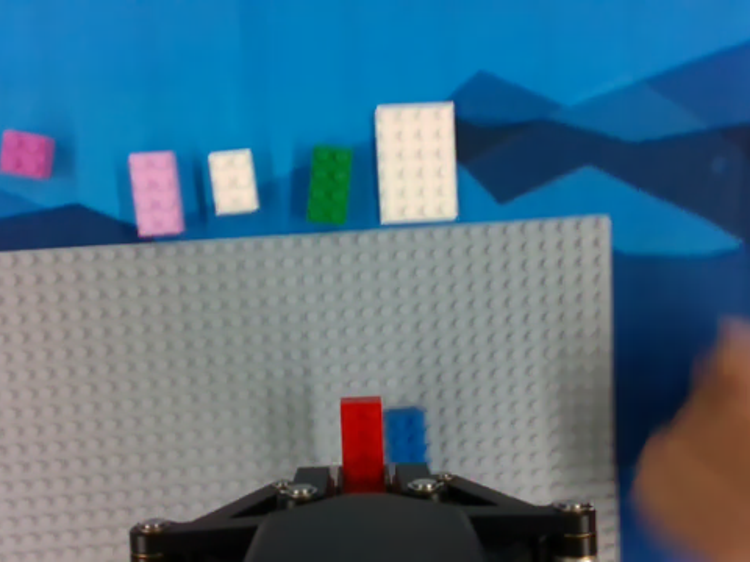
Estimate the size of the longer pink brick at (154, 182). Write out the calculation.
True size ~ 3.3 cm
Edge pixels: (151, 151), (161, 235)
Size in the image = sqrt((161 - 151)**2 + (235 - 151)**2) = 85 px
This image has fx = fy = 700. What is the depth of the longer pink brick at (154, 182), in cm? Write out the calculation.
Distance = focal length * true size / size in the image = 700 * 3.3 / 85 = 27.2 cm
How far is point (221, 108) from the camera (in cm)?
28.3
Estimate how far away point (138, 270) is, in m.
0.29
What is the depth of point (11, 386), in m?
0.29
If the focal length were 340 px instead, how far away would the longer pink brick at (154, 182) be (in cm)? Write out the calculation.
Distance = focal length * true size / size in the image = 340 * 3.3 / 85 = 13.2 cm
